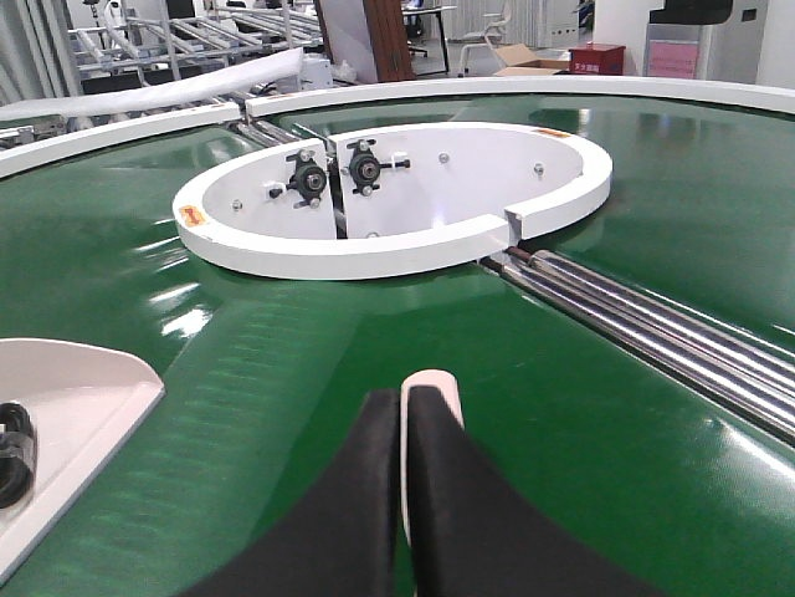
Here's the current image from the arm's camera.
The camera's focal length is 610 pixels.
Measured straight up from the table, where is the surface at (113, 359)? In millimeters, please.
approx. 28 mm
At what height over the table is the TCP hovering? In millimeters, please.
approx. 221 mm
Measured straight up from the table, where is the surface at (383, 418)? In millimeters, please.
approx. 228 mm
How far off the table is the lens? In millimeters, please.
approx. 301 mm
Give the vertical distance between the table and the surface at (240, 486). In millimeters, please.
approx. 0 mm
